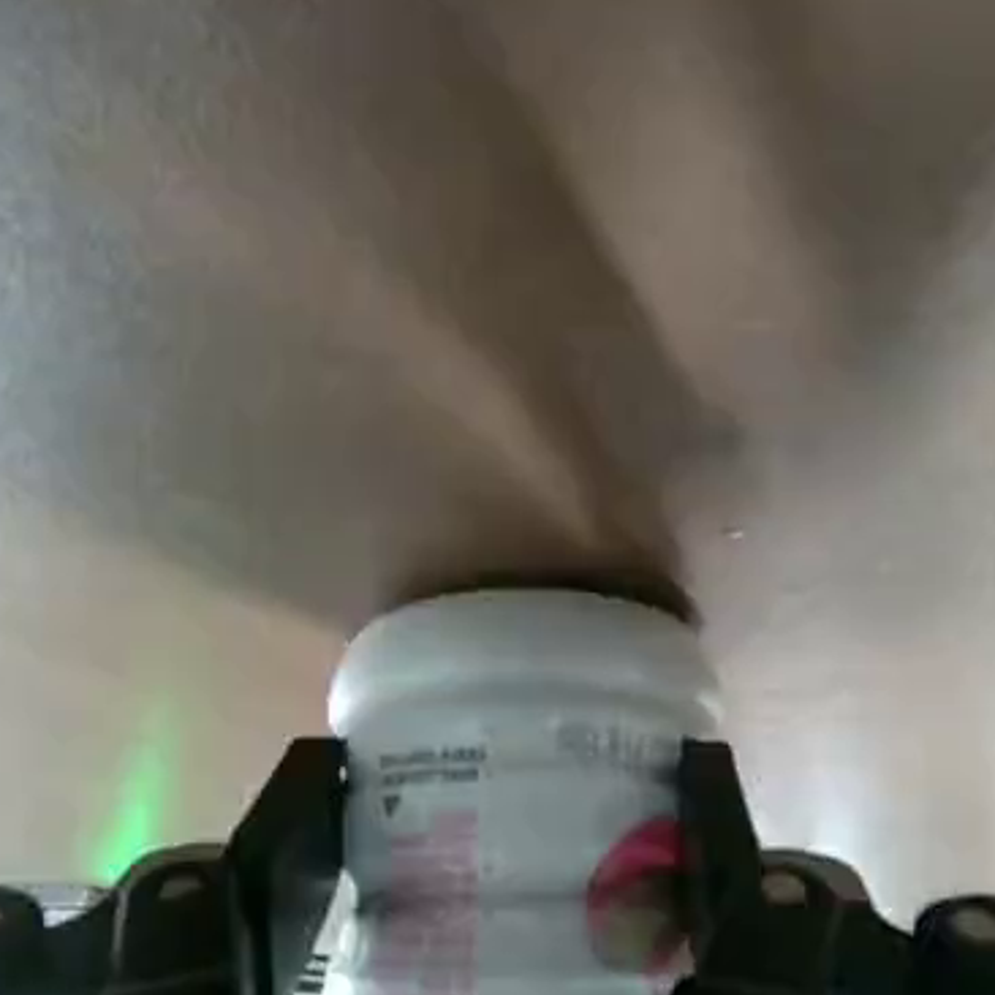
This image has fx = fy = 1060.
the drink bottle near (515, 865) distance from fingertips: 1 inch
